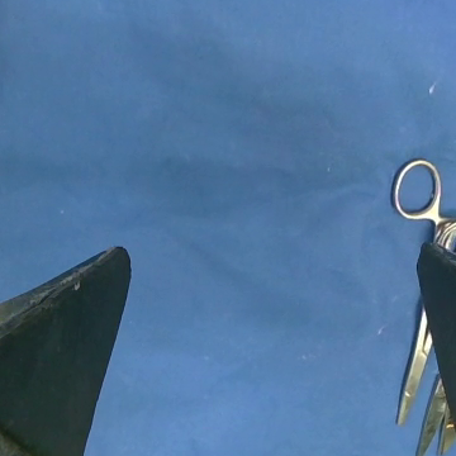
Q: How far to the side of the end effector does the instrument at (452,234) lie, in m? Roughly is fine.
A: right by 0.08 metres
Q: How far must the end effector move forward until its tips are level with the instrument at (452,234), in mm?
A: 56 millimetres
